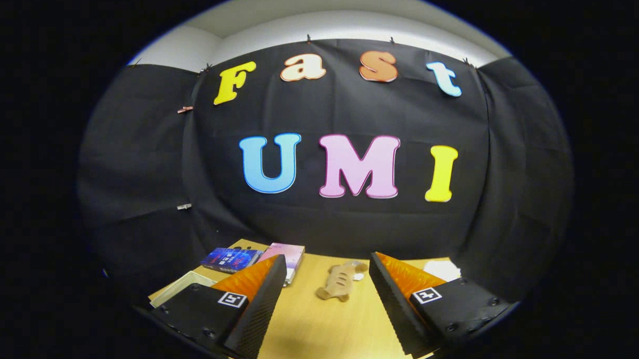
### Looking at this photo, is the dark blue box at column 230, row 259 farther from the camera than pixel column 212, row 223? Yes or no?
No.

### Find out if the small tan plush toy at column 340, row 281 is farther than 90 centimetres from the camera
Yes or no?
No.

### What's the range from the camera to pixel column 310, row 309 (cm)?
Close to 40.5 centimetres.

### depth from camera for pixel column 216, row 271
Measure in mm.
Estimated at 555 millimetres.

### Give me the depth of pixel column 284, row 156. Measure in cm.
That's 80.2 centimetres.

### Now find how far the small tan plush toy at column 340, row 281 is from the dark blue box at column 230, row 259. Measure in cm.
I'd say 48.5 centimetres.

